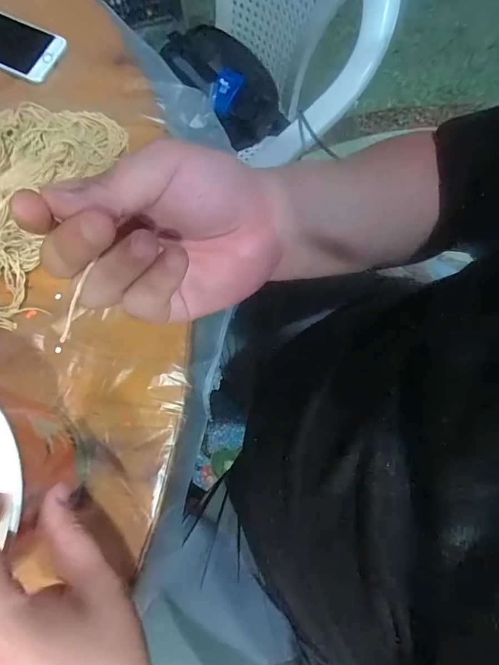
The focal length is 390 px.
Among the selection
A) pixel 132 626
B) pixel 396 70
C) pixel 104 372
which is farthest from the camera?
pixel 396 70

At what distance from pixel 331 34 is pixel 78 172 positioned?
630 millimetres

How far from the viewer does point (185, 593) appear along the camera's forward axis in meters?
0.452

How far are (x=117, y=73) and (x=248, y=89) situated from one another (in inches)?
19.04

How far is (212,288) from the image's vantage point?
224 mm

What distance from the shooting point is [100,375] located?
13.85 inches

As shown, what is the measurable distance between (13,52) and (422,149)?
0.447m

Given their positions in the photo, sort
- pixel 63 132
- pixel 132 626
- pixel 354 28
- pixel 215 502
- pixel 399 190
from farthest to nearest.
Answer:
1. pixel 354 28
2. pixel 215 502
3. pixel 63 132
4. pixel 399 190
5. pixel 132 626

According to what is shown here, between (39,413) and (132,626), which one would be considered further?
(39,413)

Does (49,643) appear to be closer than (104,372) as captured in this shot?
Yes

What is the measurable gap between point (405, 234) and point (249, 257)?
0.523 feet

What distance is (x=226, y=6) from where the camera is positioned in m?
0.721

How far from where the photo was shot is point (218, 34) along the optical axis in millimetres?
765

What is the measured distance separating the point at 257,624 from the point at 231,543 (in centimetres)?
8.5

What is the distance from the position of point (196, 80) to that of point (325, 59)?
0.277 m

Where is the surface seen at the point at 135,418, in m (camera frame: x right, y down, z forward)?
(-0.103, 0.076, 0.344)

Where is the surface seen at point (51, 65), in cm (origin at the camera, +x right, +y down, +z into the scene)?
(-21.9, -29.4, 41.2)

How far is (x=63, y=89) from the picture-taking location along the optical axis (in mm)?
411

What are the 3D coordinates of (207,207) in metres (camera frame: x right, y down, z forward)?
(-0.022, -0.064, 0.197)

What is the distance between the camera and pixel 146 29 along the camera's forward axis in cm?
130.3

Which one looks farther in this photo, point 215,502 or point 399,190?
point 215,502

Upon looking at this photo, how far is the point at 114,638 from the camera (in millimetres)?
179

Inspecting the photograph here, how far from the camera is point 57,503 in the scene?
21.9 cm
